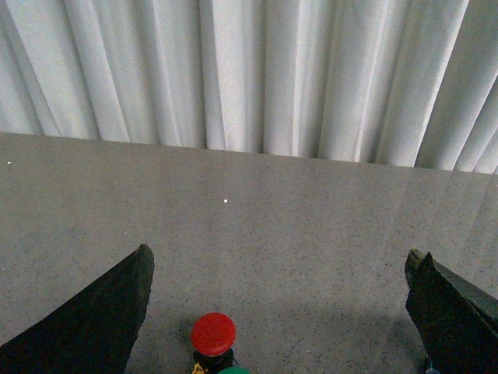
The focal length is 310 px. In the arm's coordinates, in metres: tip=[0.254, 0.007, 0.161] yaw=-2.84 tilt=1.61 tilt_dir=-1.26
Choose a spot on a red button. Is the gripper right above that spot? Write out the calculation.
Red button: pixel (213, 336)
Spot straight below the gripper: below the picture
Offset right in the picture ≈ -0.033 m
Offset up in the picture ≈ 0.088 m
Picture right, in the arm's axes = (cos(yaw), sin(yaw)) = (cos(-2.84), sin(-2.84)) = (-0.955, -0.297)
Picture up, in the arm's axes = (-sin(yaw), cos(yaw)) = (0.297, -0.955)
Move = offset right × picture right + offset up × picture up = -0.033 × (-0.955, -0.297) + 0.088 × (0.297, -0.955) = (0.058, -0.074) m
Target = tip + move = (0.254, 0.007) + (0.058, -0.074) = (0.312, -0.067) m
Distance to move = √(0.058² + (-0.074)²) = 0.094 m
Lined up (within 0.02 m)? 0.094 ≥ 0.02, so no
